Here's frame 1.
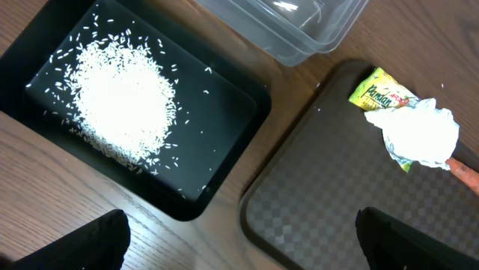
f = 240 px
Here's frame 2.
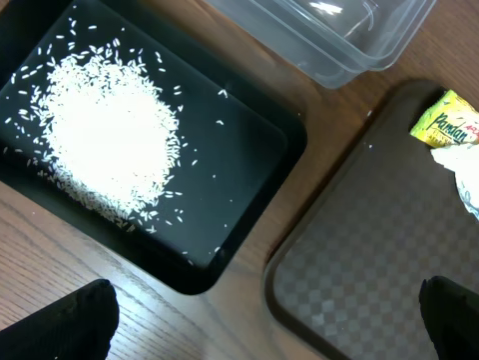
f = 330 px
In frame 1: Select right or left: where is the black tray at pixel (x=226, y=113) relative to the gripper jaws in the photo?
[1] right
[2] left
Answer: 2
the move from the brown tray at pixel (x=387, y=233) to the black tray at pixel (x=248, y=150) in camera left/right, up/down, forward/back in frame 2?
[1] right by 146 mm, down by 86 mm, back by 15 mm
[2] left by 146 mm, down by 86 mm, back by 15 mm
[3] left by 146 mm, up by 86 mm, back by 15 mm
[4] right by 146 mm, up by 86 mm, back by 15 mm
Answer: 3
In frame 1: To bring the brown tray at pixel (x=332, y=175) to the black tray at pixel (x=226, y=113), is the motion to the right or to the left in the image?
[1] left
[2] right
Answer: 1
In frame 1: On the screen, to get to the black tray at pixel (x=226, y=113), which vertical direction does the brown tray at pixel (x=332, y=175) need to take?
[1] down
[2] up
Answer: 2
